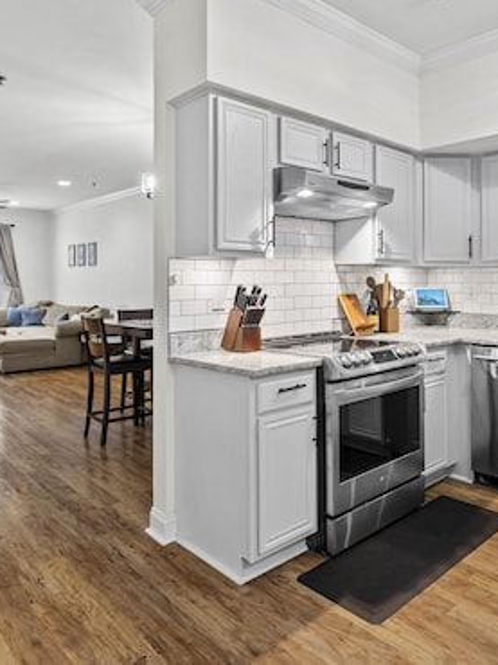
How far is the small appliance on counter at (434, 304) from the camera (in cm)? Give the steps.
Edge pixels: (410, 312), (454, 312)
Real size ≈ 33.1 cm
Size in the image = 454 − 410 = 44 px
Focal length ≈ 560 px
Depth = focal length × real size / size in the image = 560 × 33.1 / 44 = 421.3 cm
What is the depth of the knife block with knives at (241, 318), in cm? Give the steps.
Edge pixels: (248, 286), (240, 352)
Real size ≈ 34.7 cm
Size in the image = √((248 − 240)² + (352 − 286)²) = 66 px
Depth = focal length × real size / size in the image = 560 × 34.7 / 66 = 294.4 cm
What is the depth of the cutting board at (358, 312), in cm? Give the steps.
Edge pixels: (350, 292), (366, 335)
Real size ≈ 30.8 cm
Size in the image = √((366 − 350)² + (335 − 292)²) = 46 px
Depth = focal length × real size / size in the image = 560 × 30.8 / 46 = 375.0 cm
